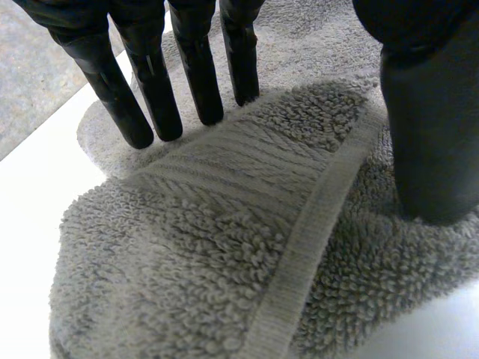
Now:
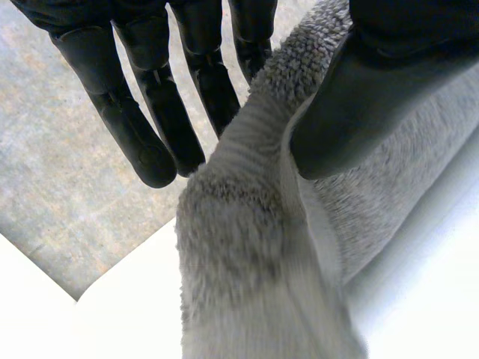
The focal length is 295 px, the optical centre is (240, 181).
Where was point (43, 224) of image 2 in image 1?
out of view
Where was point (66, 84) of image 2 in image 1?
out of view
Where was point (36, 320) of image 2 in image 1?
out of view
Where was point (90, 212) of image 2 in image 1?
out of view
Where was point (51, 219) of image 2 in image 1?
out of view
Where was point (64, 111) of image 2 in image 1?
out of view
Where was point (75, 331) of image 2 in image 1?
out of view
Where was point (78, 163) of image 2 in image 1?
out of view
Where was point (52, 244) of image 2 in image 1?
out of view
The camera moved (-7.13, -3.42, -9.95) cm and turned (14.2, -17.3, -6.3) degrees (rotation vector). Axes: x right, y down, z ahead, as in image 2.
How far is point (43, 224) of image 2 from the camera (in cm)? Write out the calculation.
In image 1: out of view, so can't triangulate
Depth by eye ≈ 61.5 cm
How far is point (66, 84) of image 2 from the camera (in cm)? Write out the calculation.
In image 1: out of view, so can't triangulate
Depth by eye ≈ 59.8 cm
